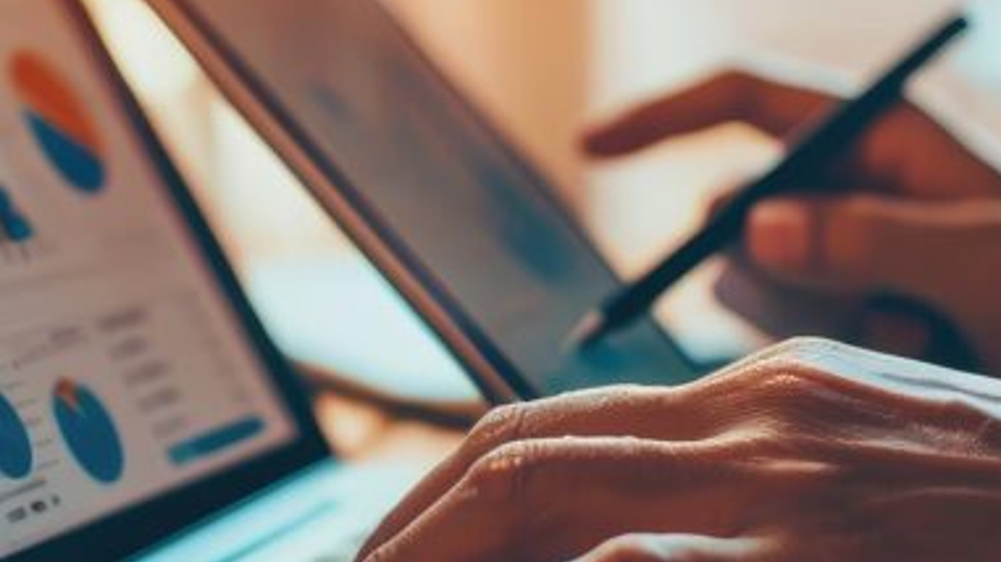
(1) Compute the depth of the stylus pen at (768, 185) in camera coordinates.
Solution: 24.6in
